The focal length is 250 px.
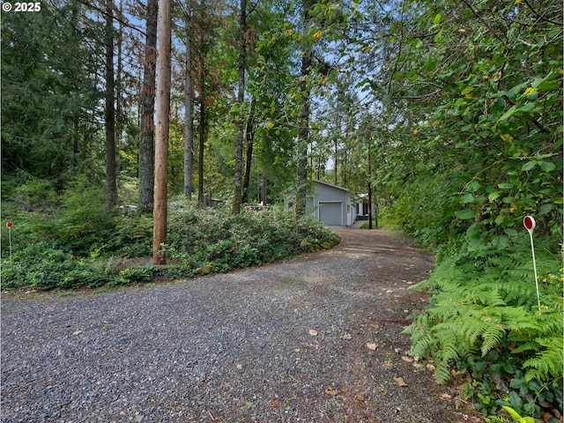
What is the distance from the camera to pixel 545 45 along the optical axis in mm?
1544

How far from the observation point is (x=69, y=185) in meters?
8.24

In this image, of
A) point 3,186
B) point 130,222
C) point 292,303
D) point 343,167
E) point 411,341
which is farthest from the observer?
point 3,186

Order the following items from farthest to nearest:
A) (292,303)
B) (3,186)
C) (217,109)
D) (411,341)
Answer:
1. (217,109)
2. (3,186)
3. (292,303)
4. (411,341)

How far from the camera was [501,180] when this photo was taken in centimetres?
182

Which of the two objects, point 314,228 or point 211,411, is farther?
point 314,228

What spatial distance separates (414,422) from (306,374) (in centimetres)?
75

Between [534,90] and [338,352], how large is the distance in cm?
226

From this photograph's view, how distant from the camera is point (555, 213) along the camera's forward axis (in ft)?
6.80

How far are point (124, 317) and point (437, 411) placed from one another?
10.3 ft

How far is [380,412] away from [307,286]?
2.37 metres

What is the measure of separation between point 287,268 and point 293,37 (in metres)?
4.08

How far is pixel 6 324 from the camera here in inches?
108

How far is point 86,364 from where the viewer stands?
2.05 meters

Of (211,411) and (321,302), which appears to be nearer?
(211,411)

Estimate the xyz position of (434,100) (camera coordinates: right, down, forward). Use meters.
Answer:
(1.47, -1.07, 2.40)

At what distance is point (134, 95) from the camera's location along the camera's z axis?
872cm

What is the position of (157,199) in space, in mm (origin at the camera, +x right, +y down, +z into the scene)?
(-2498, -238, 4949)

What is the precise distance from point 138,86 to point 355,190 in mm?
18710

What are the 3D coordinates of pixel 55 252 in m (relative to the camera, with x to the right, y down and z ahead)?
(-4.50, 0.81, 4.89)

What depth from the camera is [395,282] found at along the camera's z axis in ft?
13.6

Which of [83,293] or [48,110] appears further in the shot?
[48,110]

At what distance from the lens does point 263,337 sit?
2.46 metres
